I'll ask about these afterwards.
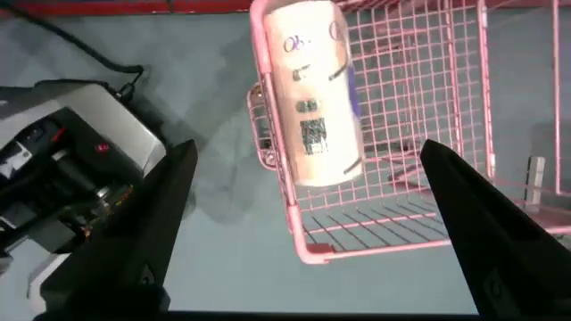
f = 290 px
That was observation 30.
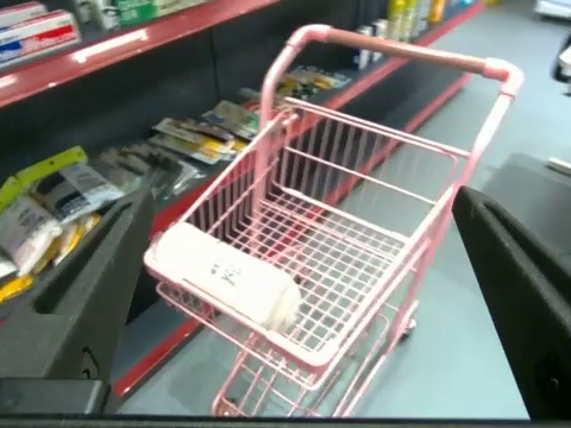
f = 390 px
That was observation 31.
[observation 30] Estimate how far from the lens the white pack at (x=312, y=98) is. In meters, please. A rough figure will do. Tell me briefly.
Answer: Depth: 0.34 m.
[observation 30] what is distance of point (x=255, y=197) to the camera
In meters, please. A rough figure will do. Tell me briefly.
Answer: Approximately 1.07 m.
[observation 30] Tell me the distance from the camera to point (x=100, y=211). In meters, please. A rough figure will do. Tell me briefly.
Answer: 0.89 m or so.
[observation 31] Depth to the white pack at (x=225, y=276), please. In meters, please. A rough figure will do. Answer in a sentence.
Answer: The white pack at (x=225, y=276) sits about 0.52 m away.
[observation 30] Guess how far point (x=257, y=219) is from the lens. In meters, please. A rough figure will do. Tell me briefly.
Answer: Approximately 1.09 m.
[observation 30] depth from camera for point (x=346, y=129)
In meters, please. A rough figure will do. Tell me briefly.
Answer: 0.35 m.
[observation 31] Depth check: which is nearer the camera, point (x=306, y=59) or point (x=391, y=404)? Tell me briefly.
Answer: Point (x=391, y=404), it seems.
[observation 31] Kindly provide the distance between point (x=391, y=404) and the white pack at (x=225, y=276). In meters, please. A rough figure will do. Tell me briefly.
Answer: ~0.83 m
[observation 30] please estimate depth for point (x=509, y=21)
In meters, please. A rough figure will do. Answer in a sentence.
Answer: I'd say 1.12 m.
